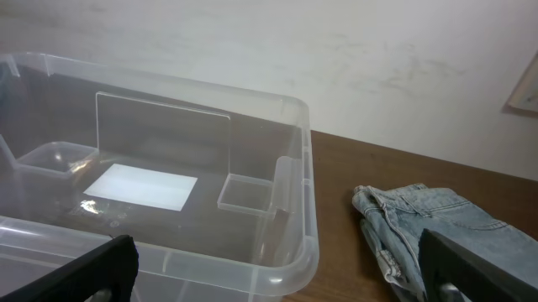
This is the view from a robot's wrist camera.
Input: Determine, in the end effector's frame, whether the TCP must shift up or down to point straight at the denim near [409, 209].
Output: Down.
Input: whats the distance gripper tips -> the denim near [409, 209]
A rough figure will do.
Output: About 13 inches.
